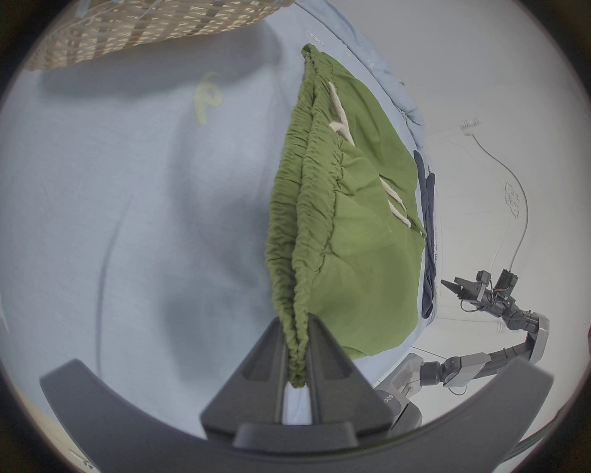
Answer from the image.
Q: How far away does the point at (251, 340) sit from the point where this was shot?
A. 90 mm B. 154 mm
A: A
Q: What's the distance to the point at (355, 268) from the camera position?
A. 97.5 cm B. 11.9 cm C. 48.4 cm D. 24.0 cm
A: B
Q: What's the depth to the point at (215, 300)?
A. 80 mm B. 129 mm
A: A
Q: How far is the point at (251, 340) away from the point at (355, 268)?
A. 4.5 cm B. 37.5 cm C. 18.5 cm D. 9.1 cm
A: D
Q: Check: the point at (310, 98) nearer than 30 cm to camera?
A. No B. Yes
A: B
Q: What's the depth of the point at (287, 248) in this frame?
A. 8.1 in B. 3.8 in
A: B
